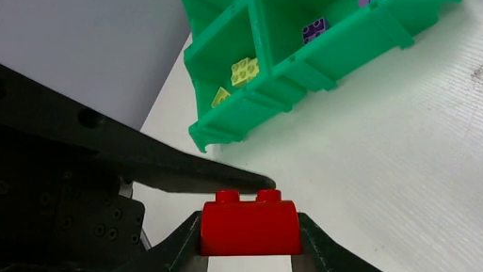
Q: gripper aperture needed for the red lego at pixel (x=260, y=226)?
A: 1.8 centimetres
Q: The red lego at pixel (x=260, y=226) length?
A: 3.2 centimetres end to end.
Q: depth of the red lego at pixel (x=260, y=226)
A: The camera is 11.9 centimetres from the red lego at pixel (x=260, y=226).
